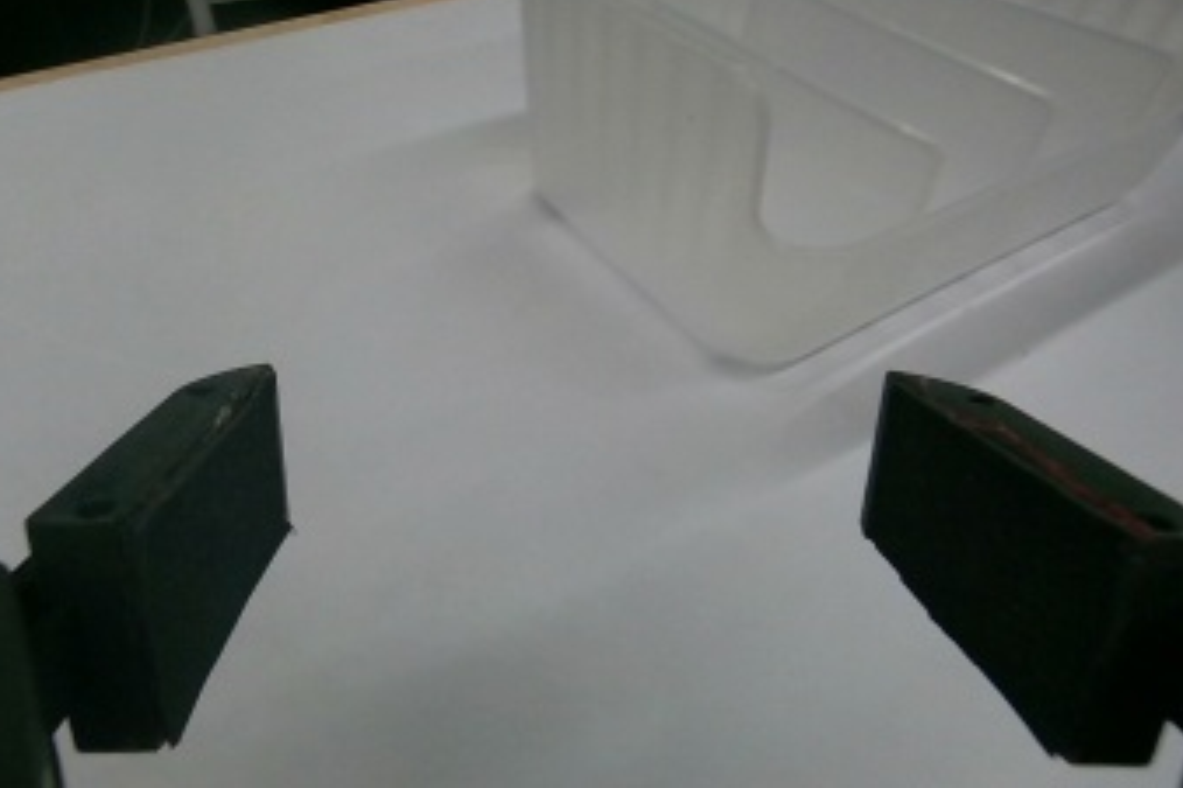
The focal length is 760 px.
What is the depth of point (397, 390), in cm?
22.4
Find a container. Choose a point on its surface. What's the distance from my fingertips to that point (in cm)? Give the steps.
Where the fingertips would meet: at (565, 418), depth ≈ 11.4 cm
Container: at (831, 117), depth ≈ 22.8 cm
Forward = object depth - fingertip depth = 22.8 - 11.4 = 11.4 cm
Right of the fingertips ≈ 9.0 cm
Down from the fingertips ≈ -8.3 cm
Distance = √(forward² + right² + down²) = √(11.4² + 9.0² + (-8.3)²) = 16.7 cm
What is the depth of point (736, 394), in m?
0.23
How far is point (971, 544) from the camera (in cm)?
8.0
